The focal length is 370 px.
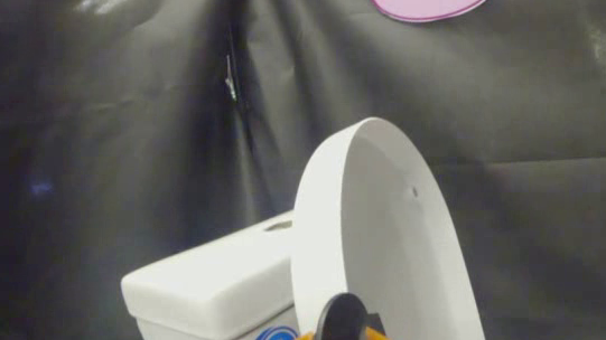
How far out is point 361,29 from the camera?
2.420 feet

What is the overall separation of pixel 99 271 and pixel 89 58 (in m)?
0.40

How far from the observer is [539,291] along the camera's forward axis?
57.8cm

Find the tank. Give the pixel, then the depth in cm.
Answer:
(210, 290), 17.9 cm

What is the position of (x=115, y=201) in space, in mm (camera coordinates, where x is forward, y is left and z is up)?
(530, 299, -52)

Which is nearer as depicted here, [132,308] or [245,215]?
[132,308]

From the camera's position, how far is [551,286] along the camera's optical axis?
0.56 m

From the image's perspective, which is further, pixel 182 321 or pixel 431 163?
pixel 431 163

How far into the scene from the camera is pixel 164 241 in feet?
1.84

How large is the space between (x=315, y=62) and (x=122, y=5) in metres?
0.44

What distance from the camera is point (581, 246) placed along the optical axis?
52.7 cm

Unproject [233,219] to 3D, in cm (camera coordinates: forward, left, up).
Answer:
(65.7, 12.8, -10.2)

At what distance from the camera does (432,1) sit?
2.096ft

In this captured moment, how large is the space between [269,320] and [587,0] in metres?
0.77

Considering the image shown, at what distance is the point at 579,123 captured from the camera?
1.695ft

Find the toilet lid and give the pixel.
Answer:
[388, 228]

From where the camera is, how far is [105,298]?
1.588ft

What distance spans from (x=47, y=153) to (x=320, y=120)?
1.777 feet

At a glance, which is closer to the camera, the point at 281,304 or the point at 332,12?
the point at 281,304
